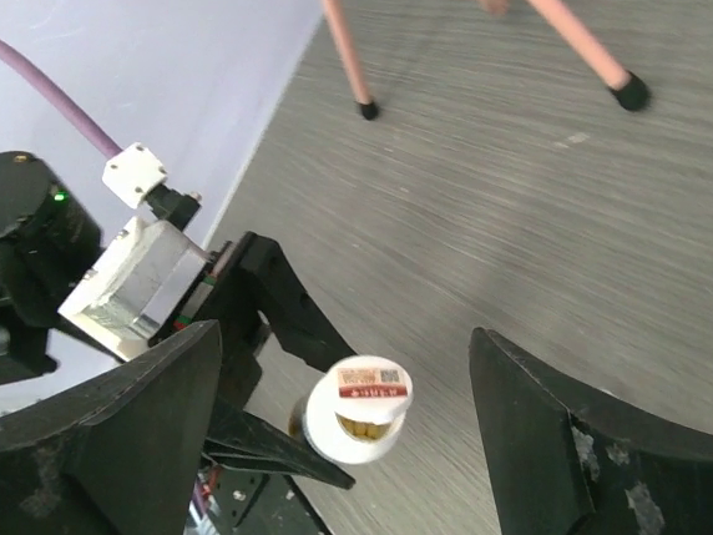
pixel column 75, row 489 depth from viewpoint: 74mm
pixel column 191, row 392 range from camera: 125mm
more distant of pixel column 559, row 168 / pixel column 168, row 524: pixel column 559, row 168
farther target (pixel column 607, row 364, pixel column 392, row 257): pixel column 392, row 257
direct distance pixel column 15, row 266–pixel column 75, row 489: 214mm
camera range to pixel column 15, row 266: 248mm
pixel column 168, row 524 → pixel column 191, row 392 length: 28mm
